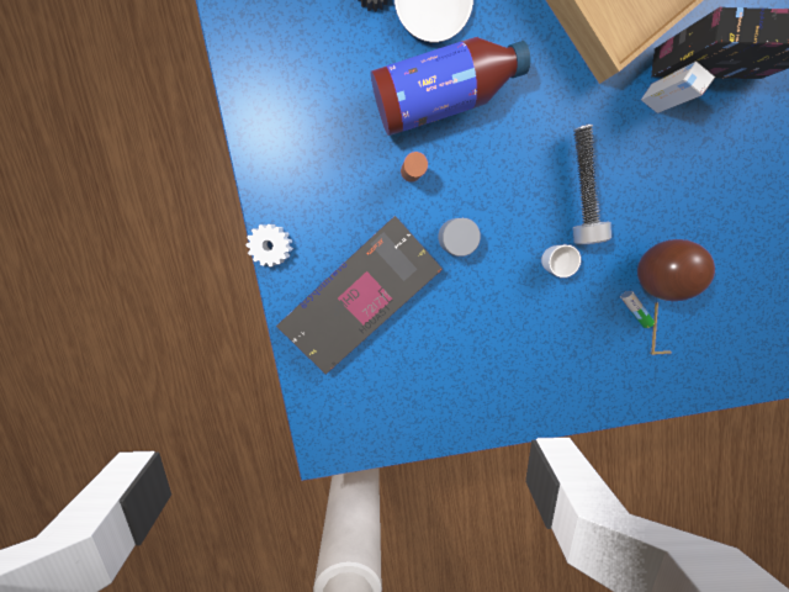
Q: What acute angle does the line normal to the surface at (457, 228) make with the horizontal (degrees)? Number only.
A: 89
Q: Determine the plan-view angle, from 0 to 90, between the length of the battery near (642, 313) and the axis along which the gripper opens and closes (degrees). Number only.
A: 50
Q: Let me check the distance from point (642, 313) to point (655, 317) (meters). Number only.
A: 0.029
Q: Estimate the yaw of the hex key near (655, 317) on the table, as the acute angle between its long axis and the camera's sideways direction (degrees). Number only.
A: 87
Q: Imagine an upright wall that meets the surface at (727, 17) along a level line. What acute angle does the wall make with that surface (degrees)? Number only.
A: 90
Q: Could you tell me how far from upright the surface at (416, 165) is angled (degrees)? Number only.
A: 90
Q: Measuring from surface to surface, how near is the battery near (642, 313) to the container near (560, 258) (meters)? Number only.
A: 0.079
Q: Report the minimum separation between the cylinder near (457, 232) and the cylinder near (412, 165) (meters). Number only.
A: 0.057
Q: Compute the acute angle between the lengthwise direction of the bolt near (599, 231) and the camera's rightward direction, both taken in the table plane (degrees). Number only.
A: 79
